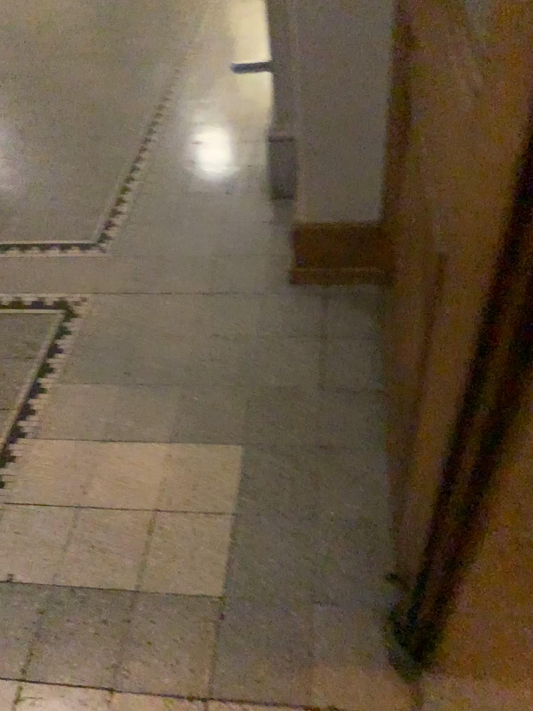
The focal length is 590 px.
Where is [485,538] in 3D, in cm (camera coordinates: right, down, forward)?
(51, 44, 136)

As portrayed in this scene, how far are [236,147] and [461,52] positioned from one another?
2216 millimetres

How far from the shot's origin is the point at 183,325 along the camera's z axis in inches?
75.6

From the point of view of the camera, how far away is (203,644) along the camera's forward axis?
1.26 m

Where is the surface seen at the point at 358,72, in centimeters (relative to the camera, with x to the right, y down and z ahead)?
(24, -71, 152)

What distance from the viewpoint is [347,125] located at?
1621 millimetres

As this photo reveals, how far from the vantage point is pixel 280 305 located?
6.38ft

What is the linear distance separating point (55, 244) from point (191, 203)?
561 millimetres

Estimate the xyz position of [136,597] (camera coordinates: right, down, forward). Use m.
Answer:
(-0.29, 0.57, 1.34)

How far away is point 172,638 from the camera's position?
1.27 meters

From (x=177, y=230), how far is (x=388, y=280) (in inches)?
36.6

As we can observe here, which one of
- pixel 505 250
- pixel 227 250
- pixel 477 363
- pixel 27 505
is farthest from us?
pixel 227 250

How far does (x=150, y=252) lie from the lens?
2191 millimetres

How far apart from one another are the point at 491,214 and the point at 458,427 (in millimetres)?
253

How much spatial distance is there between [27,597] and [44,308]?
1.01m

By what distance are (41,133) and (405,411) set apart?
2.58 m

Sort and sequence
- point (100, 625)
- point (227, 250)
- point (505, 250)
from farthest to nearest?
point (227, 250) → point (100, 625) → point (505, 250)

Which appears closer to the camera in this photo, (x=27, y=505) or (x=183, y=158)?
(x=27, y=505)

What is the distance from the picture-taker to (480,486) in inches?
26.8

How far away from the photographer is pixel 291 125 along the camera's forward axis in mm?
1952

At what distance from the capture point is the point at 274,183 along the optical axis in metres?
2.25

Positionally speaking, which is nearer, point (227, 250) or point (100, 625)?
point (100, 625)

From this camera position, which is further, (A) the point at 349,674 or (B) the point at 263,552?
(B) the point at 263,552
